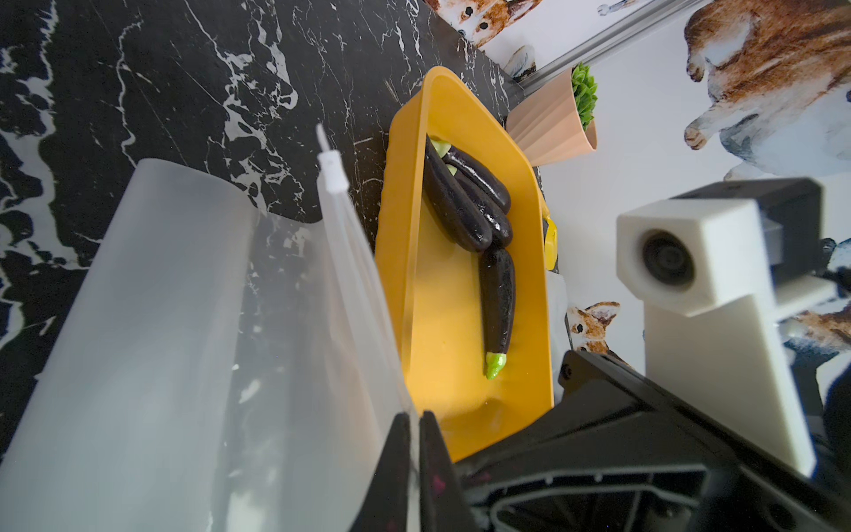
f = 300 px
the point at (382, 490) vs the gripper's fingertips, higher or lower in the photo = lower
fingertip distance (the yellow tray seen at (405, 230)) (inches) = 6
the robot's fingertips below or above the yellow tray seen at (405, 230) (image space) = below
